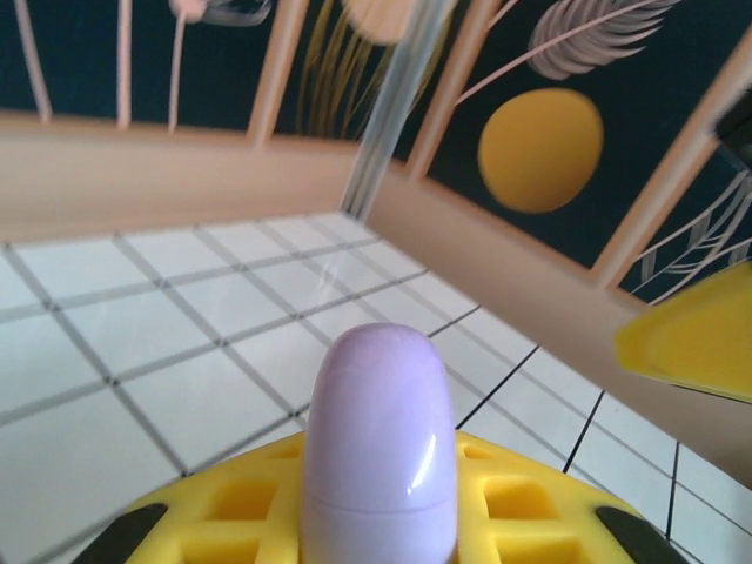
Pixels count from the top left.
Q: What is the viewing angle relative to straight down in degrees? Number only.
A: 63
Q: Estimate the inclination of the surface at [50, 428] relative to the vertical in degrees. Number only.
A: 90
